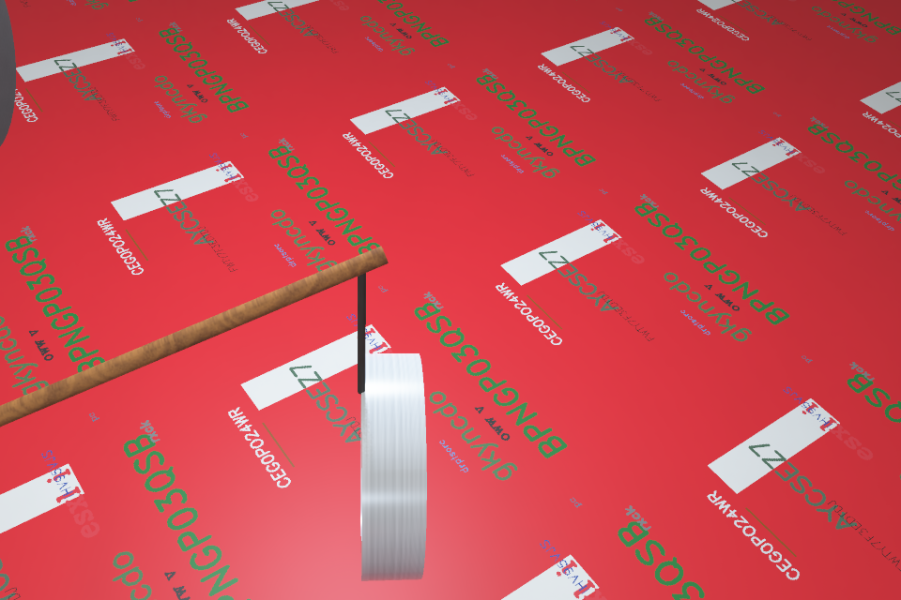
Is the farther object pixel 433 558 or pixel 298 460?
pixel 298 460

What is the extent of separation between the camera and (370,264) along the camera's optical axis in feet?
1.07

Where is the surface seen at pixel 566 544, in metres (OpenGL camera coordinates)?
(0.076, -0.161, -0.649)

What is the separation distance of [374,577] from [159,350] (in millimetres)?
131

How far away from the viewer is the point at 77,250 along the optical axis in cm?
81.0

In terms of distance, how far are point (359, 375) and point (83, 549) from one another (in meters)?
0.35

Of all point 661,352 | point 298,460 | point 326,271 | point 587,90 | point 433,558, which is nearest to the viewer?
point 326,271

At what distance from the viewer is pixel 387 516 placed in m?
0.36

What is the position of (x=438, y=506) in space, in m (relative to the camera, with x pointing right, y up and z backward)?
(-0.008, -0.139, -0.662)

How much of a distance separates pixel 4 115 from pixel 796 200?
738mm

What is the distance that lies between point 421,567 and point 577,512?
0.30 meters

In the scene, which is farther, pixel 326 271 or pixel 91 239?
pixel 91 239

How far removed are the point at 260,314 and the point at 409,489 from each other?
0.295ft

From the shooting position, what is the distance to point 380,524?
0.37 meters

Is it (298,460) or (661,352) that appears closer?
(298,460)

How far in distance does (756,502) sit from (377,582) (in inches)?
10.51

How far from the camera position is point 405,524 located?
36.7 cm

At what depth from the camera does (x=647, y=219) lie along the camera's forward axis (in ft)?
2.91

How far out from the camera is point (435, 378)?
740 millimetres

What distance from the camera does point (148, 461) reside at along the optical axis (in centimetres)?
67.2

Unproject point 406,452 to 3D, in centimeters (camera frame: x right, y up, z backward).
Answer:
(-1.6, -5.7, -36.6)

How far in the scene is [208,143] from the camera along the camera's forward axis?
0.92 m

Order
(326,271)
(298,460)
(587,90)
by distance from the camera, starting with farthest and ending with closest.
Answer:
1. (587,90)
2. (298,460)
3. (326,271)
